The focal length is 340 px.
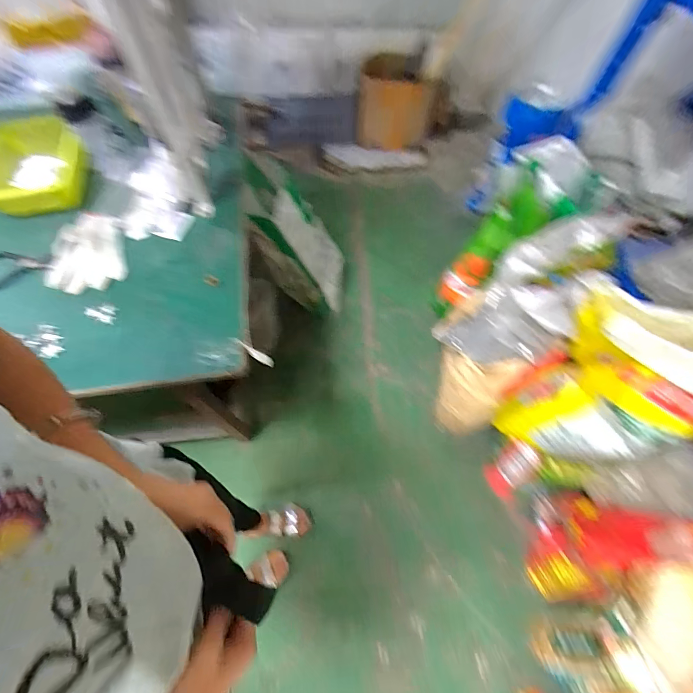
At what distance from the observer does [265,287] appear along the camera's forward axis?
1360 mm

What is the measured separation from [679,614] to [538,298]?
822 millimetres

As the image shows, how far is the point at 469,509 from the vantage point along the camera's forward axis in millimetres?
1168

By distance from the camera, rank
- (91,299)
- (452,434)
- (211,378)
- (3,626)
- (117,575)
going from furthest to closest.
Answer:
(452,434)
(91,299)
(211,378)
(117,575)
(3,626)

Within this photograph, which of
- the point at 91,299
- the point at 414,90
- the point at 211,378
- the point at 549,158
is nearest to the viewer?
the point at 211,378

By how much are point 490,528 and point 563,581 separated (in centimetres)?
22.3

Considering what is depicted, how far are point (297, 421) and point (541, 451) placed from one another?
810 millimetres

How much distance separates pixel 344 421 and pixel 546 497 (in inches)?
27.63

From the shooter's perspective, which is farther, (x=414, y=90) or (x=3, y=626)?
(x=414, y=90)

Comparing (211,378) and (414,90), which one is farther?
(414,90)

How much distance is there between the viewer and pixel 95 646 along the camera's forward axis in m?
0.177

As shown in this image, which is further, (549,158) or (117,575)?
(549,158)

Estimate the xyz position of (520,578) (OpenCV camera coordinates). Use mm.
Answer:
(537, 719, 1039)

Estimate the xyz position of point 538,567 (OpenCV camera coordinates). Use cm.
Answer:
(58.7, 67.4, 102.6)

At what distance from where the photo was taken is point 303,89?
1770 millimetres

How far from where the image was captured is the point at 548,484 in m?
1.037

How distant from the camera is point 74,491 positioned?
0.190 m

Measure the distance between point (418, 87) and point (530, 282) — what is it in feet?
5.616

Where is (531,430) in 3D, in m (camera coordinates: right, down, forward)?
(0.520, 0.235, 0.942)

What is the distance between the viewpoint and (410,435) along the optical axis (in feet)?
4.146

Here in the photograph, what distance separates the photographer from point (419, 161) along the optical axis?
185.8cm

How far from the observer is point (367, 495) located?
121.7 centimetres

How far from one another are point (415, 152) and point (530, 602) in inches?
79.52
